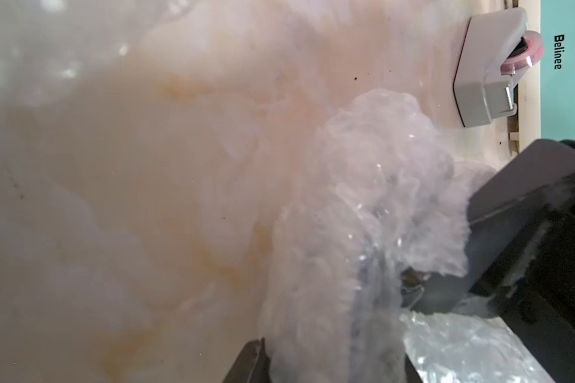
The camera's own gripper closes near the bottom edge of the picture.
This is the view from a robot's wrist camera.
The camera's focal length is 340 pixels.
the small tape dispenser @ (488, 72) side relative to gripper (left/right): right
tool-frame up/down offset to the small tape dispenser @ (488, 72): 2.7 cm up
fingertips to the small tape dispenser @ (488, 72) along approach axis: 24.3 cm
